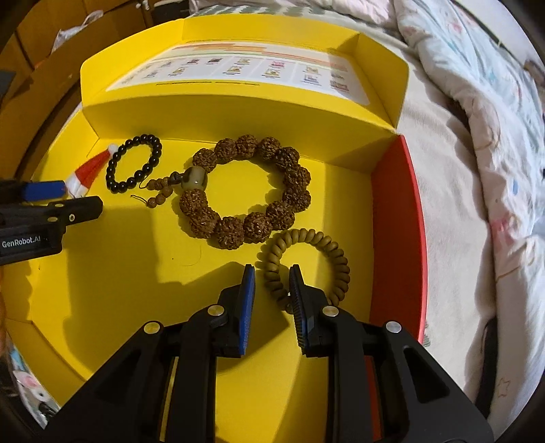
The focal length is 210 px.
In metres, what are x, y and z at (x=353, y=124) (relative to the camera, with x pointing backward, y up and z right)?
(-0.134, 0.069, 0.061)

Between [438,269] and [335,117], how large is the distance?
6.18 inches

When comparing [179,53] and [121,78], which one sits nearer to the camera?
[121,78]

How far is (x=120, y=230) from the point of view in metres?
0.14

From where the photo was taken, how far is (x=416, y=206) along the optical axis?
0.10 meters

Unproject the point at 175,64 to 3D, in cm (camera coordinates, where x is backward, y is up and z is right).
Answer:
(-17.8, 17.8, -10.9)

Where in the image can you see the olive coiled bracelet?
(306, 262)

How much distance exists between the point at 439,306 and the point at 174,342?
0.642 ft

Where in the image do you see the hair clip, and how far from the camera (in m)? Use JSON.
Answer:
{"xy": [90, 170], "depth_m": 0.148}

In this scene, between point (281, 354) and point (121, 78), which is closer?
point (281, 354)

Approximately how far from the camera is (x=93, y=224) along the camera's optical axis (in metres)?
0.14

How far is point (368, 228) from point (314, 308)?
93 mm

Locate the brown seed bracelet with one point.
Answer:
(248, 191)

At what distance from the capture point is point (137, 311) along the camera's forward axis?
115 mm

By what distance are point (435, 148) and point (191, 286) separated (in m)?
0.29

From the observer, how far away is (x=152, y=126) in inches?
6.61

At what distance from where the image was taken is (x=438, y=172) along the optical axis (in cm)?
17.8

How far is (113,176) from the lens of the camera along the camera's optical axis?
15.8 centimetres

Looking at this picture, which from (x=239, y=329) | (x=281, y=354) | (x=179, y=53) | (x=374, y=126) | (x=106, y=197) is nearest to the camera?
(x=239, y=329)

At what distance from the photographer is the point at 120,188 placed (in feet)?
0.49
